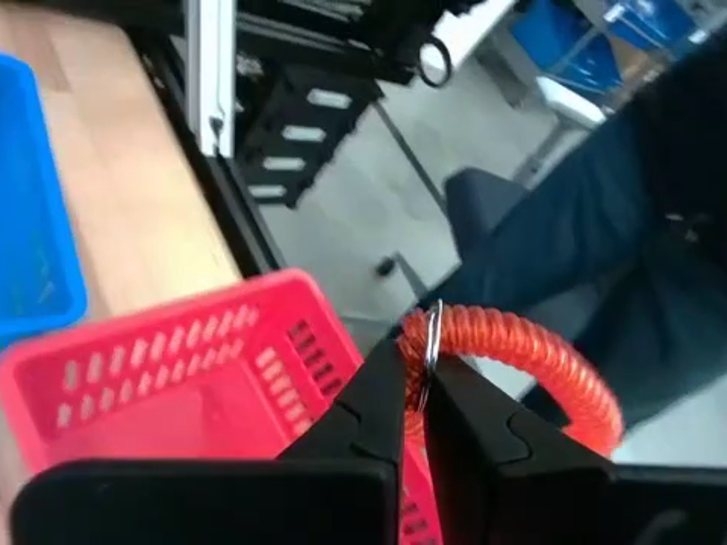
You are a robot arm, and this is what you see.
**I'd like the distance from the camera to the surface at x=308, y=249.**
It's 1.315 meters away.

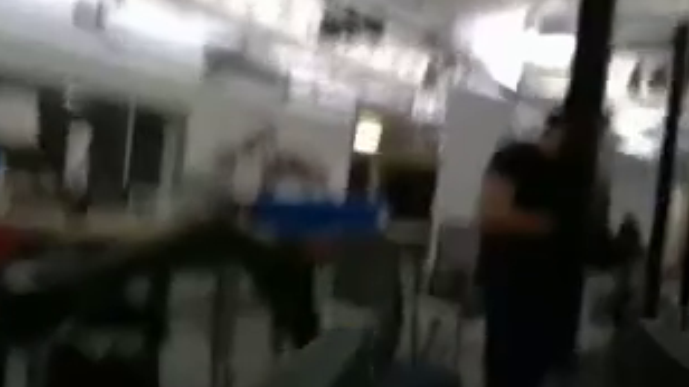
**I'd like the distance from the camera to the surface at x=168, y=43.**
It's 4.987 meters away.

